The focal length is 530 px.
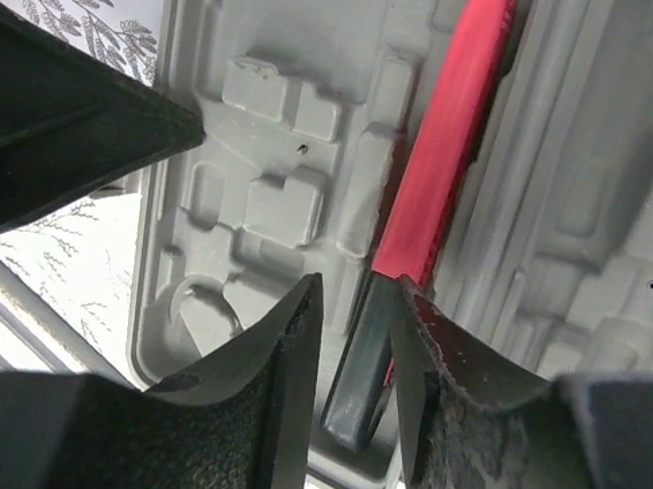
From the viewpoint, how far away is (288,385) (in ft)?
0.253

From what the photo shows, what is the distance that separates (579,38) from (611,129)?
0.034 m

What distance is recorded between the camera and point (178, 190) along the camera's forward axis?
0.210 metres

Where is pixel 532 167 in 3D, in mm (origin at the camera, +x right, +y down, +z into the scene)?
(57, -21, 142)

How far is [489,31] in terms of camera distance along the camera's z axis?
0.446ft

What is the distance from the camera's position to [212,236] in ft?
0.686

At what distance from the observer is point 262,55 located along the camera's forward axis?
0.188 m

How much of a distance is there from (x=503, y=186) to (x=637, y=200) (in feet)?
0.124

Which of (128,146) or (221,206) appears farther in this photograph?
(221,206)

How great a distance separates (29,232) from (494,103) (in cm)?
23.1

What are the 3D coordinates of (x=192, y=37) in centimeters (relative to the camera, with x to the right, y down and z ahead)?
(-4.9, -7.5, 19.1)

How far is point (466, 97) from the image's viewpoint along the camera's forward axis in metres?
0.141

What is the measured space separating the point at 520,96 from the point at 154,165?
13.3cm

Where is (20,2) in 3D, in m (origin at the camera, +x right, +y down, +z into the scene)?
(-0.134, -0.107, 0.233)

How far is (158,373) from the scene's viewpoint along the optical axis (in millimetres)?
232

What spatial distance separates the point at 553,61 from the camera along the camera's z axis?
131 mm

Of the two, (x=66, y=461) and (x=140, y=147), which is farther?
(x=140, y=147)

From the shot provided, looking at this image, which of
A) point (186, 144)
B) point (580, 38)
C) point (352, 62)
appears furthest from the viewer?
point (186, 144)

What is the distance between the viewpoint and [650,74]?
14.1 cm

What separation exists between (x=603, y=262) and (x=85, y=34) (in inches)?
8.55

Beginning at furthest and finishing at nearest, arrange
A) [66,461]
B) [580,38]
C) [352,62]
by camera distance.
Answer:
[352,62]
[580,38]
[66,461]

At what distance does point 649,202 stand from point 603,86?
0.123ft

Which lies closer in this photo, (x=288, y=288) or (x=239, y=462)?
(x=239, y=462)
